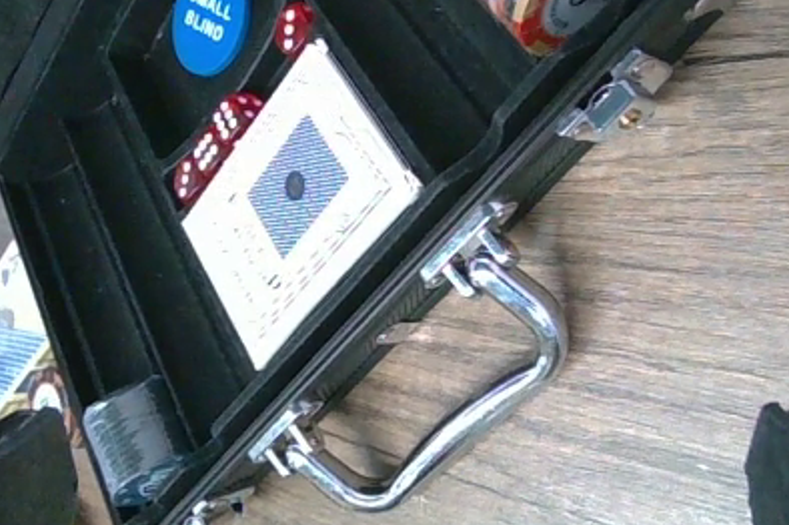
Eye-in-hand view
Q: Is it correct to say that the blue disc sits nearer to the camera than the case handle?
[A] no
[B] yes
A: [A] no
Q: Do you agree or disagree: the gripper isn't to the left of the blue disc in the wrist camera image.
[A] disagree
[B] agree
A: [B] agree
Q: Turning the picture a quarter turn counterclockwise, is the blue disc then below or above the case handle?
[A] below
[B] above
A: [A] below
